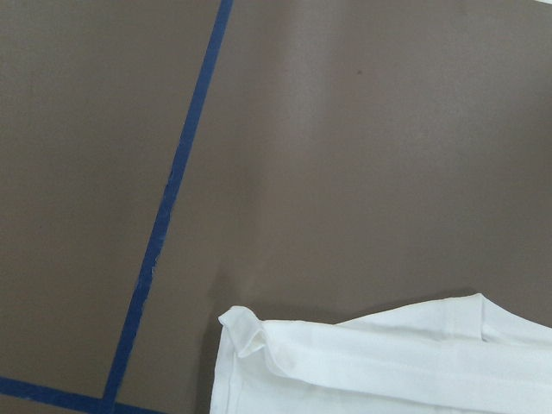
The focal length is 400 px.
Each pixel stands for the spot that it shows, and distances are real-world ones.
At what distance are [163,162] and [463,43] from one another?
0.27m

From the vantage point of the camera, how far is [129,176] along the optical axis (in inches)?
11.54

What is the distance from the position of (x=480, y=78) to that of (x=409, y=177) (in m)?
0.11

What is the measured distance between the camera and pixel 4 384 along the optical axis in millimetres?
255

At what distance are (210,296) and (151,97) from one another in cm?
15.7

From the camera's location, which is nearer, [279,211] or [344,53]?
[279,211]

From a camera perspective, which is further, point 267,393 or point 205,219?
point 205,219

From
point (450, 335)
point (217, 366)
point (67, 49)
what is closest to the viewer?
point (217, 366)

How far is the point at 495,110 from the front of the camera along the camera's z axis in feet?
1.09

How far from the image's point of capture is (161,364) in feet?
0.88

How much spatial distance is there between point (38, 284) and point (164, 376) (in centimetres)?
10.6

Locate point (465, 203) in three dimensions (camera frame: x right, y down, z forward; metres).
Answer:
(0.147, -0.004, 0.312)

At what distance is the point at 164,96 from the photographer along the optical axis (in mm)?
310

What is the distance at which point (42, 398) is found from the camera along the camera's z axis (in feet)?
0.84

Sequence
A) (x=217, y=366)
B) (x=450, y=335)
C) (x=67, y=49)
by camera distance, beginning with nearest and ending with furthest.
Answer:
(x=217, y=366) < (x=450, y=335) < (x=67, y=49)

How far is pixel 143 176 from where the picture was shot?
294mm

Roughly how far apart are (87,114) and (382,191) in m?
0.23

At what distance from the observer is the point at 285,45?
0.33 metres

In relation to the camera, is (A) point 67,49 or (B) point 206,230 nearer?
(B) point 206,230

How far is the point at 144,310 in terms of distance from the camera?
0.895 ft

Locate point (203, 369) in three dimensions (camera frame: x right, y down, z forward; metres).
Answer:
(-0.049, 0.107, 0.268)

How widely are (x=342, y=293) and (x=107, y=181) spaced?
0.618 ft

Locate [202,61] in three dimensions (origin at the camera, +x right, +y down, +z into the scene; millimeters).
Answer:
(-59, -118, 319)
